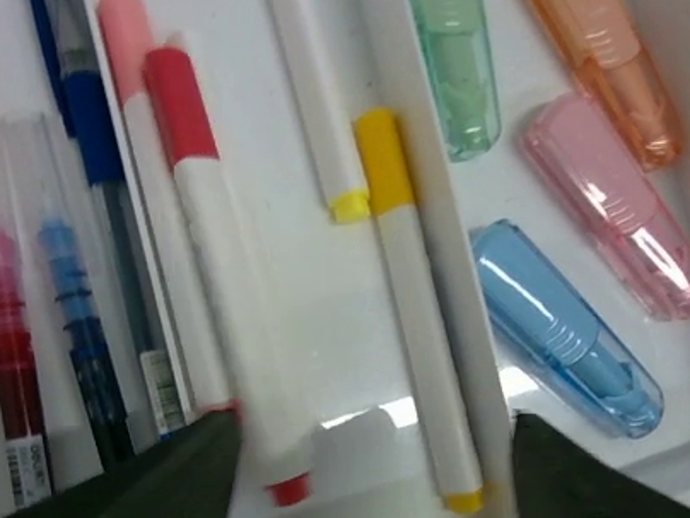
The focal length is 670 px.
When the white pen near (321, 108) is pulled away from the red cap near (185, 130), which side of the white pen near (321, 108) goes last, left or right?
A: left B: right
A
To stack the red cap near (185, 130) on top of the blue pen near (72, 65), which way across the picture must the red cap near (185, 130) be moved, right or left?
A: right B: left
B
Measuring how far the white pen near (321, 108) is from the blue pen near (72, 65), with the tape's end hooked on the blue pen near (72, 65), which way does the tape run across the photo: right or left?
A: right B: left
A
